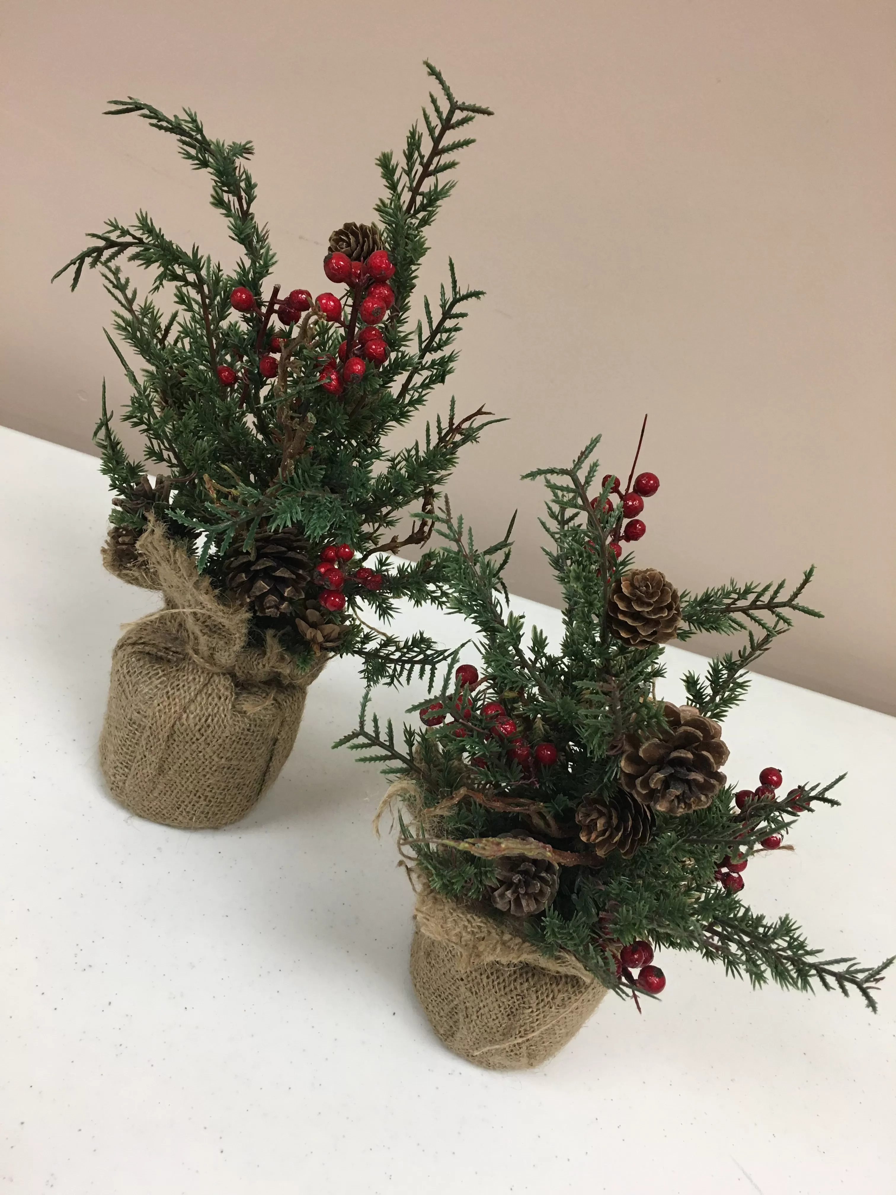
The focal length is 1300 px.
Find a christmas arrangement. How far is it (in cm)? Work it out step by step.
Position in the image: (271, 470)
Edges: (194, 822), (427, 63)
Apparent span = sqrt((427 - 194)^2 + (822 - 63)^2) = 794 px
True span: about 35.9 cm
Depth = focal length * true span / apparent span = 1300 * 35.9 / 794 = 58.8 cm
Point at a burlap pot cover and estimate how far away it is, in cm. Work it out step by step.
Position in the image: (195, 701)
Edges: (159, 525), (207, 826)
Apparent span = sqrt((207 - 159)^2 + (826 - 525)^2) = 305 px
True span: about 14.3 cm
Depth = focal length * true span / apparent span = 1300 * 14.3 / 305 = 61.0 cm
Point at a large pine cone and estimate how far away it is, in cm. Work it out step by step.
Position in the image: (675, 763)
Edges: (636, 800), (717, 723)
Apparent span = sqrt((717 - 636)^2 + (800 - 723)^2) = 112 px
True span: about 4.2 cm
Depth = focal length * true span / apparent span = 1300 * 4.2 / 112 = 48.8 cm
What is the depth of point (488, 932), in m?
0.517
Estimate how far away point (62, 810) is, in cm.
61.8
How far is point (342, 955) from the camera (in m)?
0.602
